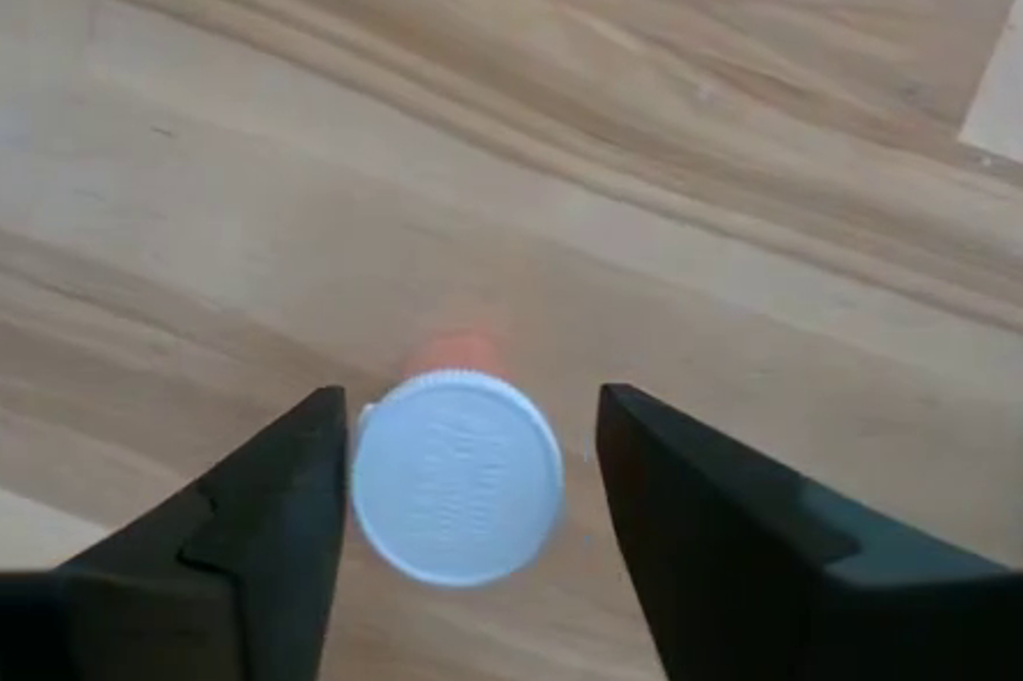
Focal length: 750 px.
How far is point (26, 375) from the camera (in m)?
0.158
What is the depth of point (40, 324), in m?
0.157
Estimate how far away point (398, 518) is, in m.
0.090
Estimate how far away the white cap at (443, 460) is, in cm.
8.9
